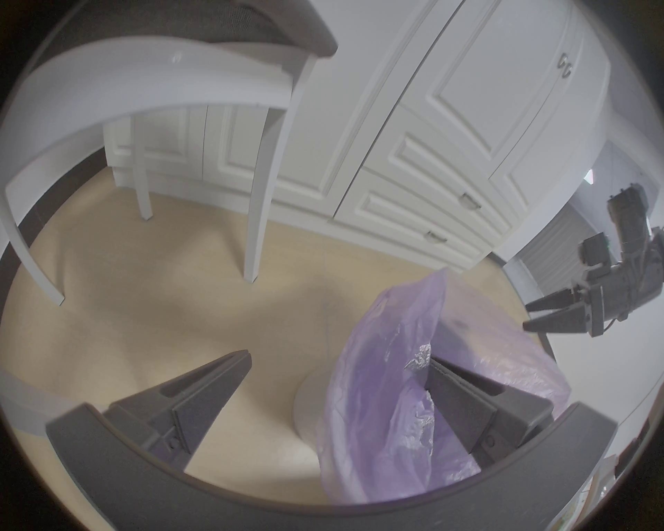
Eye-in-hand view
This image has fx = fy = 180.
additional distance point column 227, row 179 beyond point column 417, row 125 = 82mm.
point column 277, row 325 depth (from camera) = 358mm.
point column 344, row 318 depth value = 439mm.
